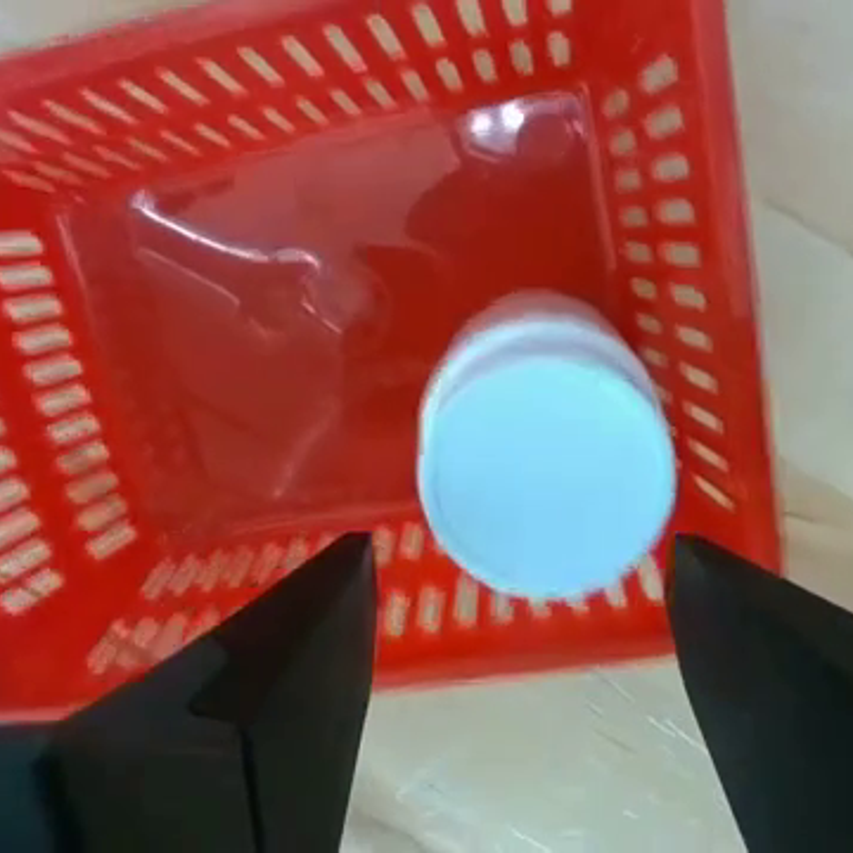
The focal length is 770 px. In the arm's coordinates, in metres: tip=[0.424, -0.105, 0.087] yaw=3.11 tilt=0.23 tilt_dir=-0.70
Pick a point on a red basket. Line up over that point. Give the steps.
Red basket: pixel (150, 240)
Going straight down, the gripper lands at: (525, 568)
Offset right in the image ≈ -0.092 m
Offset up in the image ≈ 0.048 m
Image right, in the arm's axes = (cos(yaw), sin(yaw)) = (cos(3.11), sin(3.11)) = (-1.000, 0.032)
Image up, in the arm's axes = (-sin(yaw), cos(yaw)) = (-0.032, -1.000)
Move = offset right × image right + offset up × image up = -0.092 × (-1.000, 0.032) + 0.048 × (-0.032, -1.000) = (0.090, -0.051) m
Goal = tip + move = (0.424, -0.105) + (0.090, -0.051) = (0.514, -0.156) m
Length of the move = √(0.090² + (-0.051)²) = 0.103 m
Lined up before moving (within 0.02 m)? 0.103 ≥ 0.02, so no
